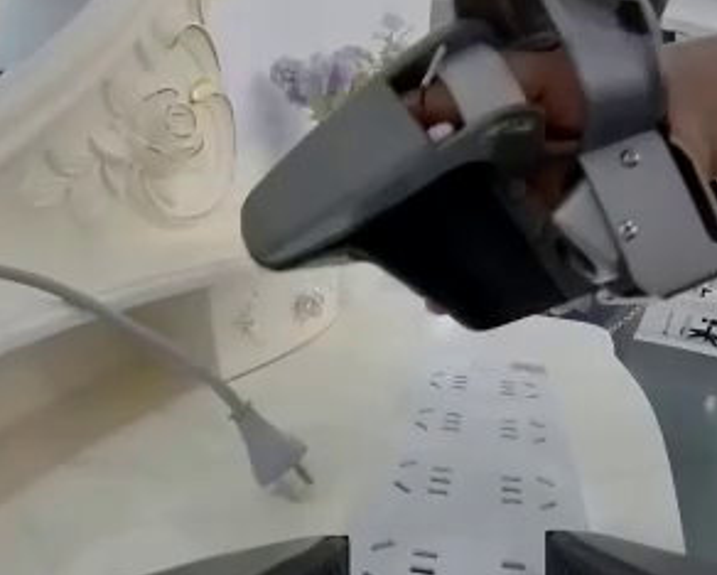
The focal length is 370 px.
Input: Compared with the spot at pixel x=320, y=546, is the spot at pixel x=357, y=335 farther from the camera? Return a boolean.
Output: true
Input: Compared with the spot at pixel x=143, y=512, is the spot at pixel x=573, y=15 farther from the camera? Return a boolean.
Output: false
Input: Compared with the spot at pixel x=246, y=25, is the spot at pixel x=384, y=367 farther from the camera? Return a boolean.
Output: false
